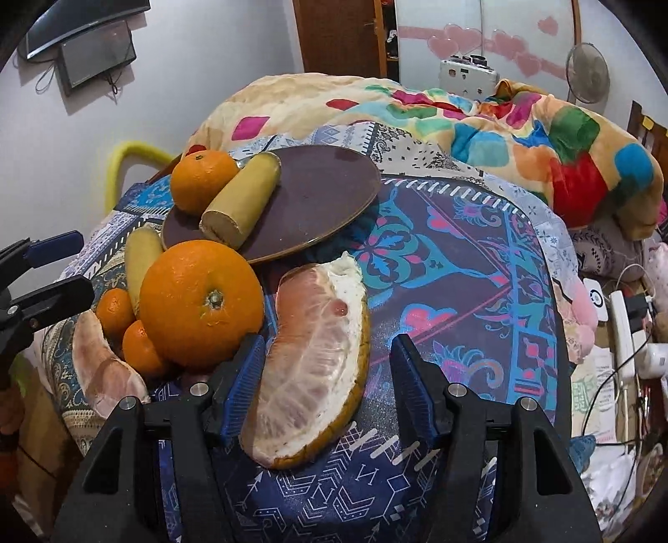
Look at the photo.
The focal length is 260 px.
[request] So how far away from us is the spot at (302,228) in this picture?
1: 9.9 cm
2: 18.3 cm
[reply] 2
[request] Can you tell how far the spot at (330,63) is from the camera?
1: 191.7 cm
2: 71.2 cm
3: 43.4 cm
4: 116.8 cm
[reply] 1
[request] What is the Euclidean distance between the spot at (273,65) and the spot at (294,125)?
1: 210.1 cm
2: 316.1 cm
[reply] 1
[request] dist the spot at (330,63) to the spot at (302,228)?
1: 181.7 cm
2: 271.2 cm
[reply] 2
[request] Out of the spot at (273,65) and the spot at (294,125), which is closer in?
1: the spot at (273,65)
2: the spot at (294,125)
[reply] 2
